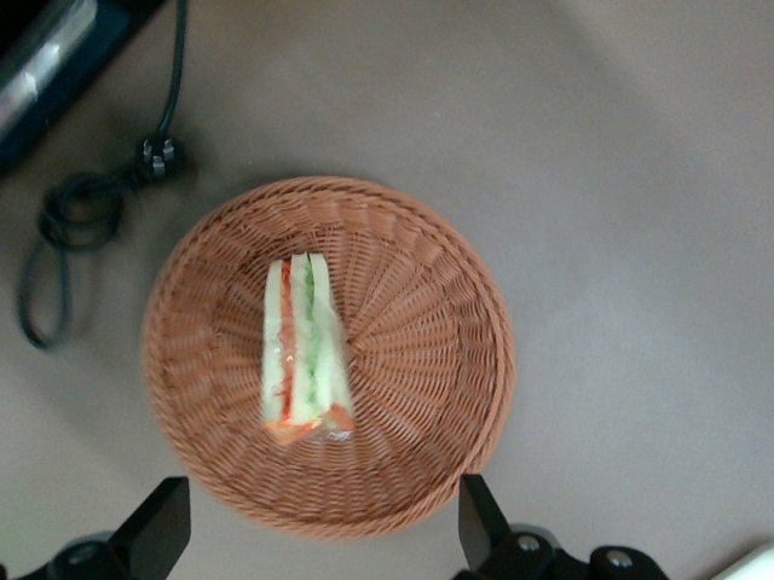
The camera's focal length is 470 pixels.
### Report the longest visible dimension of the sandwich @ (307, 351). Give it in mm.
Around 135 millimeters long.

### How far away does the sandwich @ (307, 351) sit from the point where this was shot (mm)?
It's roughly 345 millimeters from the lens.

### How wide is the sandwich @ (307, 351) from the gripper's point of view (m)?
About 0.061 meters, judging by the image.

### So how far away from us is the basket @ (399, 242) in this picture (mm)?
Depth: 377 millimeters.

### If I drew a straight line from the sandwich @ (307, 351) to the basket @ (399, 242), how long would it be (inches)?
I get 4.4 inches.

